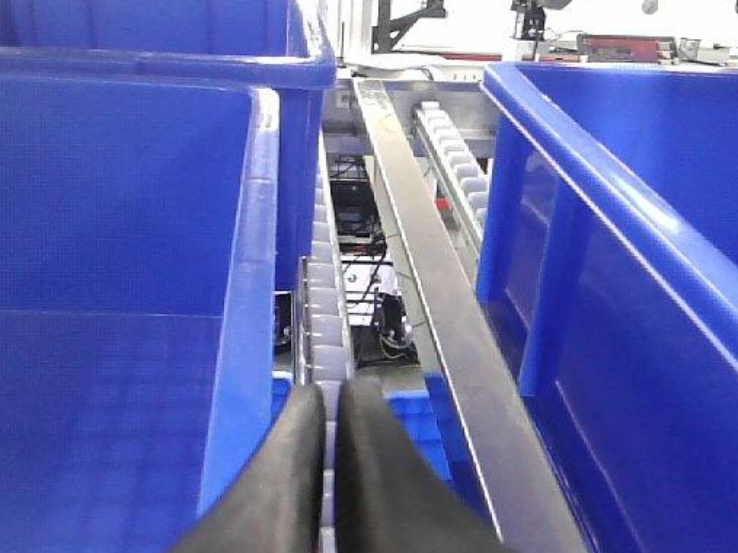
Straight-line distance, the shelf at [431, 299] to the deep blue bin at [76, 371]: 221 mm.
The estimated depth of the deep blue bin at [76, 371] from the camera is 420 mm.
Ranking the point at [377, 539] and the shelf at [431, 299] by depth, the farther comes out as the shelf at [431, 299].
Of the point at [424, 534] and the point at [281, 37], the shallower in depth is the point at [424, 534].
Looking through the camera, the point at [136, 0] is about 810 mm away.
